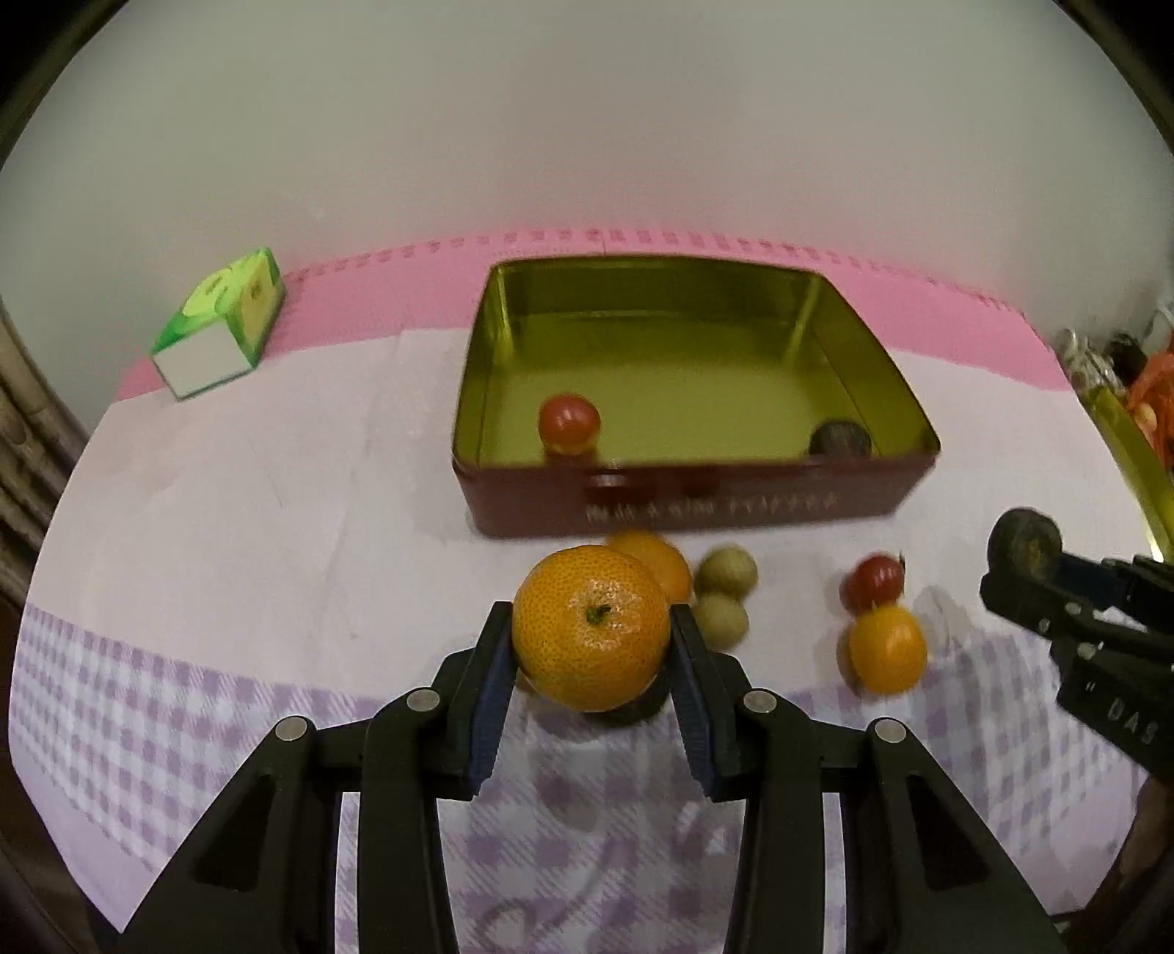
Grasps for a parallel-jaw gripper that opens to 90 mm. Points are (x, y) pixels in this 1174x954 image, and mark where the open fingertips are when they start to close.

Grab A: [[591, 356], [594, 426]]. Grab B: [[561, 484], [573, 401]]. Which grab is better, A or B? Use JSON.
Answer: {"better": "B", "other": "finger_hits_object"}

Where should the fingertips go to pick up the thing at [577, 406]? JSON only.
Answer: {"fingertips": [[521, 440], [619, 440]]}

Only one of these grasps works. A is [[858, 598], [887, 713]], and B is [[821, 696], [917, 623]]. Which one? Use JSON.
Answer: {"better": "B", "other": "blocked"}

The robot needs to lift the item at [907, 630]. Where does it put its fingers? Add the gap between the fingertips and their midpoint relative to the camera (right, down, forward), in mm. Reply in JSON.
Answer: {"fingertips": [[808, 677], [936, 663]], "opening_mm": 76, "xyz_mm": [129, 78, 161]}

